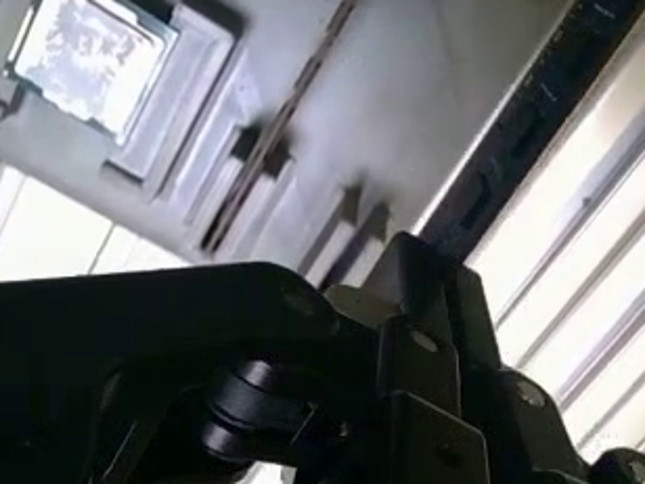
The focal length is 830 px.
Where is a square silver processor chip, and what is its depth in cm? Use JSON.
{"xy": [93, 51], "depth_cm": 22.3}
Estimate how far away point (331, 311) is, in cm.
11.3
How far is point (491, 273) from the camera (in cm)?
27.5
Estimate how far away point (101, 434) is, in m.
0.09
